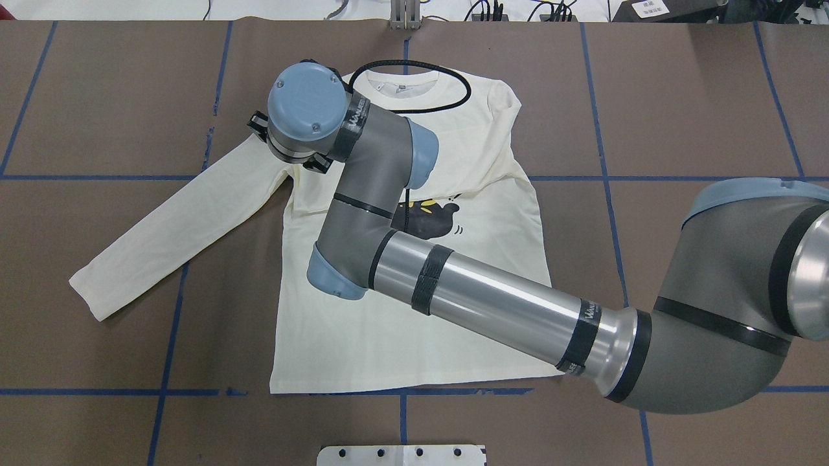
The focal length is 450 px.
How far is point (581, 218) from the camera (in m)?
0.88
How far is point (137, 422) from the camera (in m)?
0.73
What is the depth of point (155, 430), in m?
0.73
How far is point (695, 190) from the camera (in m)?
0.90
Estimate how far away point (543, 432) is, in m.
0.74
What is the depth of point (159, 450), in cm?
72.0
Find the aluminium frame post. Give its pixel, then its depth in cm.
(405, 14), 98.9 cm
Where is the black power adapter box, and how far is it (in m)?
(660, 11), 1.116 m
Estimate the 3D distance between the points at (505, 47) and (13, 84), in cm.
107.0
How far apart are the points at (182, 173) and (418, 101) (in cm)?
49.9
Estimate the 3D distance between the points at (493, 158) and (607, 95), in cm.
31.4
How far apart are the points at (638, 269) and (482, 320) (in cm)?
49.8
